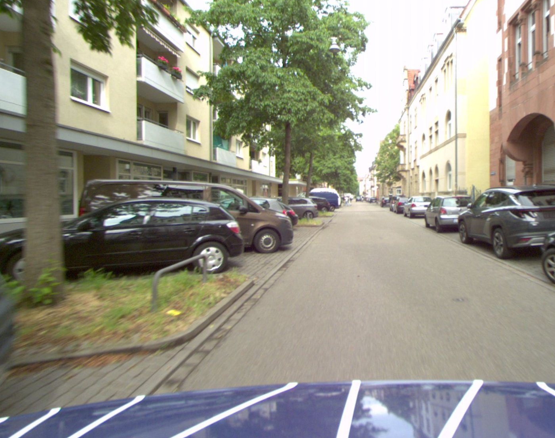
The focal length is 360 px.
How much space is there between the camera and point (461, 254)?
8681 mm

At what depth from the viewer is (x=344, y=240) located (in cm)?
1311

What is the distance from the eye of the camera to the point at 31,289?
184 inches

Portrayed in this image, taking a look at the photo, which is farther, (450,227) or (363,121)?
(363,121)

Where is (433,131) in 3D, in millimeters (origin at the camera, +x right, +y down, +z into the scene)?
(13257, -7414, 28126)

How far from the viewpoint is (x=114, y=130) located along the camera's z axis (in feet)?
52.4

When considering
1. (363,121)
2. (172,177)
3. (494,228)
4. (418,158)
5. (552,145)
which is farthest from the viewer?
(418,158)

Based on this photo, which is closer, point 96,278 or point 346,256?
point 96,278

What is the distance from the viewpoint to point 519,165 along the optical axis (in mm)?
12645

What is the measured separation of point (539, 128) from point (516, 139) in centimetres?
85

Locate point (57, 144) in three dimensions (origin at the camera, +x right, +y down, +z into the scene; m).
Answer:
(-6.02, -2.16, 11.89)

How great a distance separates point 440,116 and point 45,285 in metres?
27.3

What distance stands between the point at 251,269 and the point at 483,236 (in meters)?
5.69

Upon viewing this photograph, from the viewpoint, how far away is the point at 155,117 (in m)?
21.0

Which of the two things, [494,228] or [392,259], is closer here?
[494,228]

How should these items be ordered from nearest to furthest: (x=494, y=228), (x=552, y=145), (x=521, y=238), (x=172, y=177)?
(x=521, y=238) → (x=494, y=228) → (x=552, y=145) → (x=172, y=177)

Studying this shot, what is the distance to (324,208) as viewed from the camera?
30.0 meters

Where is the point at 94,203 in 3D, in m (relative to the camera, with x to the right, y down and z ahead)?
(-3.83, -0.36, 9.03)

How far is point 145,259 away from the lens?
23.1 ft

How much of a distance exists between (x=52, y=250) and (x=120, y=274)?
2035 millimetres

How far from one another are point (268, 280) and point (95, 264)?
2899 millimetres

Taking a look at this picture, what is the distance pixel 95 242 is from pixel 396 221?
639 inches

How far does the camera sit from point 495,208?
303 inches
